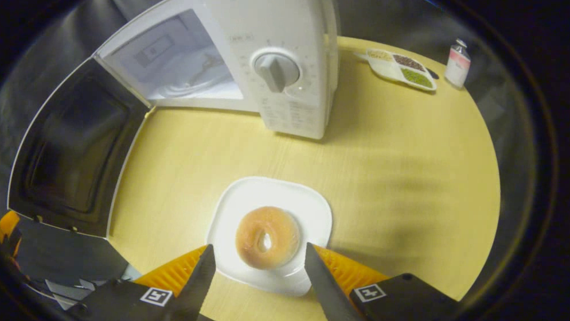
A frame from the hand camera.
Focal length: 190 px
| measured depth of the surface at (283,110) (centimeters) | 20 |
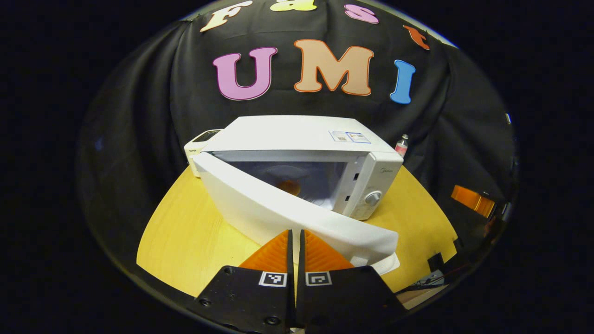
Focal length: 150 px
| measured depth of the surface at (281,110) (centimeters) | 62 |
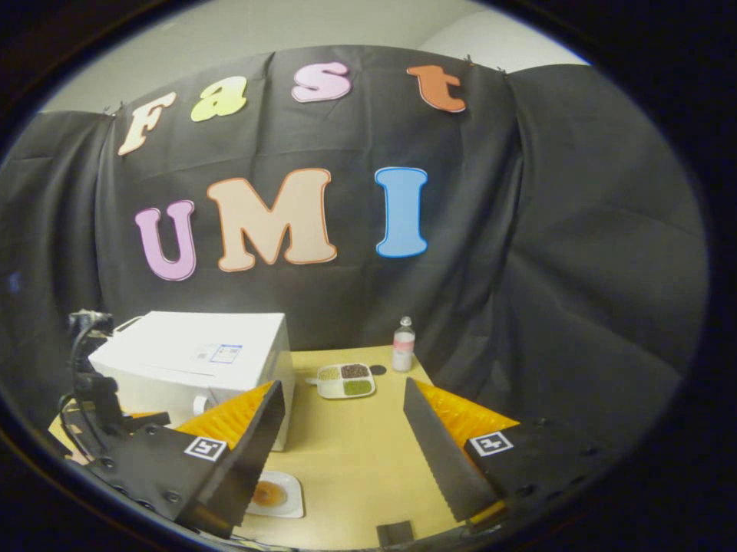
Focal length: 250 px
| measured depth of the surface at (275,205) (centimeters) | 63 |
